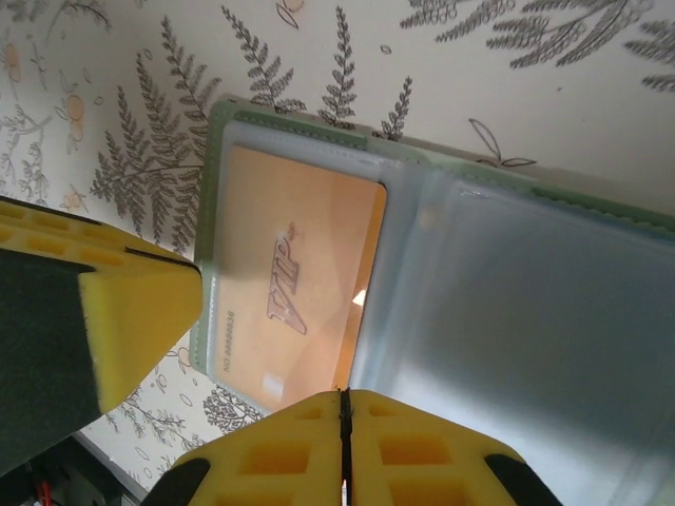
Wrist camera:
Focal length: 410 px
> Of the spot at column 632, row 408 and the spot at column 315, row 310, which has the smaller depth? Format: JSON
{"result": "spot at column 632, row 408"}
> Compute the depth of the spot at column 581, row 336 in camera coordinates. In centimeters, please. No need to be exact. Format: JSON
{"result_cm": 9}
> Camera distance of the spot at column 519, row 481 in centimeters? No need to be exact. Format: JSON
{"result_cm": 6}
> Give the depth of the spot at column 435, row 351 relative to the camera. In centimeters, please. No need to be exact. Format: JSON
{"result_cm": 11}
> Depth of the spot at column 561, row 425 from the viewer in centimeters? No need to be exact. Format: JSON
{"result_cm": 10}
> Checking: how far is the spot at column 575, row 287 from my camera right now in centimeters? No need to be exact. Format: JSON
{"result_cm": 9}
